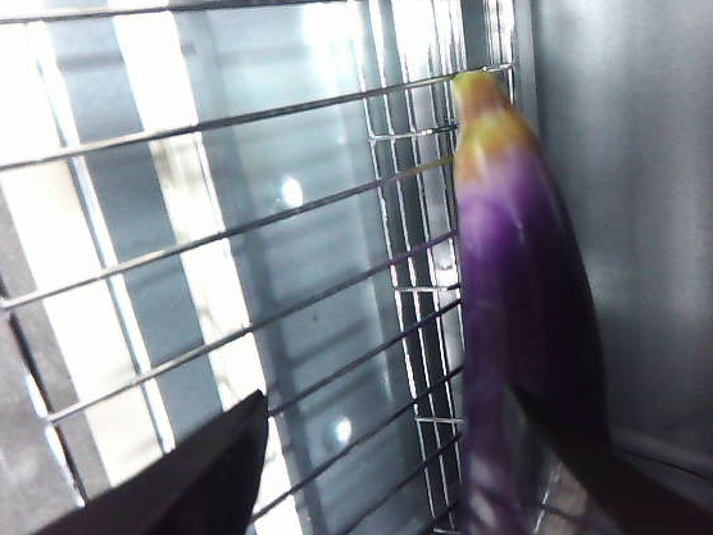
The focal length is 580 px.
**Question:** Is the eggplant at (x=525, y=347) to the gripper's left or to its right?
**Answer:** Right

